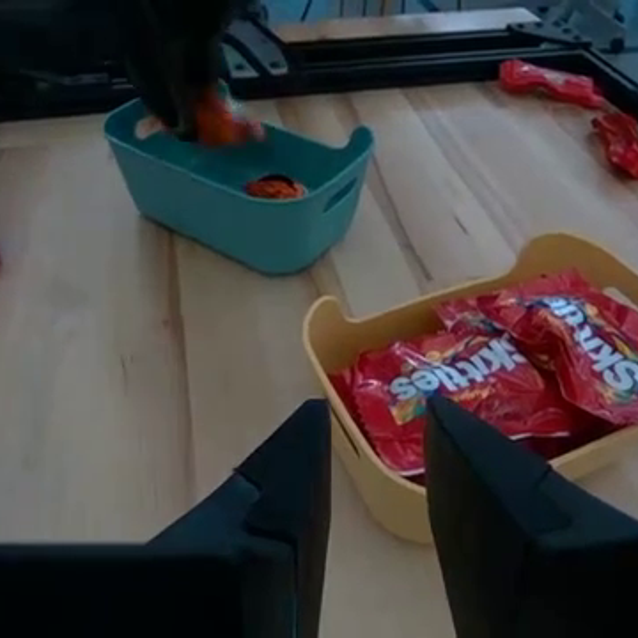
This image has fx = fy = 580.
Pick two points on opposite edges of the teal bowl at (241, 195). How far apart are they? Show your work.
Real size ≈ 14.2 cm
Edges: (123, 177), (357, 205)
Size in pixels = √((357 - 123)² + (205 - 177)²) = 236 px
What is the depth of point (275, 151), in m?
0.39
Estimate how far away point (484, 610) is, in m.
0.07
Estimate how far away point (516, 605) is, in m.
0.06
